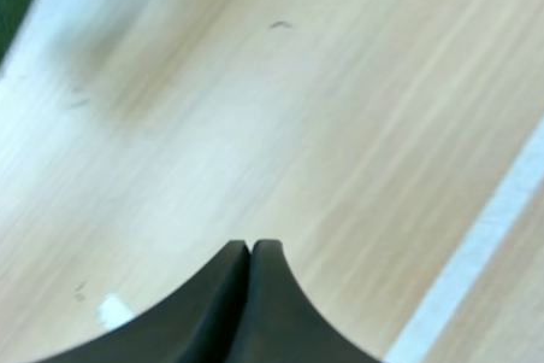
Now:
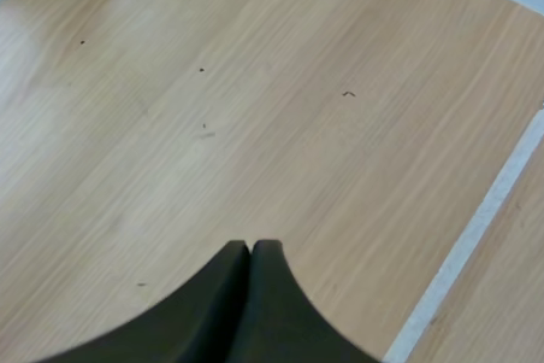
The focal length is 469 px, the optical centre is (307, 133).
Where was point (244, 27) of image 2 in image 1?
out of view
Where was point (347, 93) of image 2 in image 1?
[278, 22]
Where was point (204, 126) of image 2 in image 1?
[74, 87]
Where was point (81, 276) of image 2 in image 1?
out of view
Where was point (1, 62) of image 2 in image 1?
out of view
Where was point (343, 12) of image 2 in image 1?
out of view
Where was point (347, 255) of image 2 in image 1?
hidden
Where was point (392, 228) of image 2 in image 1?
[341, 242]
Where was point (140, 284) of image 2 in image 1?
out of view
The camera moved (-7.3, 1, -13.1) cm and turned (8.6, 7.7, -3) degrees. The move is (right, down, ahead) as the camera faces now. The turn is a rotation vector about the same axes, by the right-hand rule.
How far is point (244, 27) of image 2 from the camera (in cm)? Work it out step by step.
In image 1: out of view, so can't triangulate
Depth by eye ≈ 38.7 cm
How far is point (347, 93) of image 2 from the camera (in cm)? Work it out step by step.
In image 1: (278, 22)
Lens distortion: small
With the camera's turn undone = (278, 22) rotated by (-8.6, -7.7, 3) degrees = (219, 90)
Shift in x = 219 - 347 = -128 px
Pixels from centre = 219 - 307 = -88 px
Depth = (focal length × move right - pixels from centre × move ahead) / shift = (469 × (-7.3) - (-88) × (-13.1)) / (-128) = (-3423.7 - 1152.8) / (-128) = -4576.5 / (-128) = 35.8 cm
